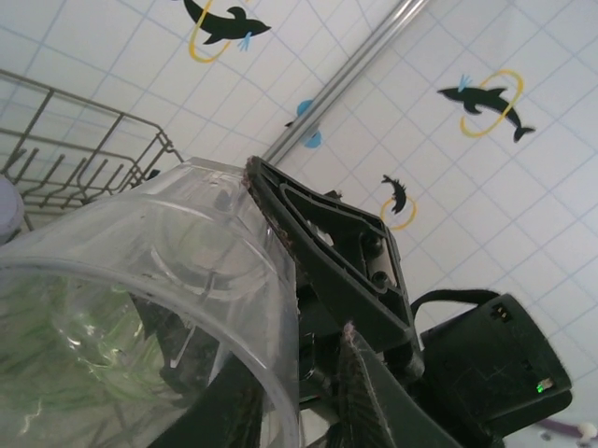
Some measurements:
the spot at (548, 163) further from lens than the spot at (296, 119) No
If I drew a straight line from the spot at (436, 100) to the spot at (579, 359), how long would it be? 21.1 inches
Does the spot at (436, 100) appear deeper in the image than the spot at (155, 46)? Yes
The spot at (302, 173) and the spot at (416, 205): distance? 10.5 inches
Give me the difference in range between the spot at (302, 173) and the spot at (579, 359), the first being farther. 8.9 inches
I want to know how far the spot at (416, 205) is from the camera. 29.3 inches
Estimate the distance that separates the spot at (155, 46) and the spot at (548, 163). 26.4 inches
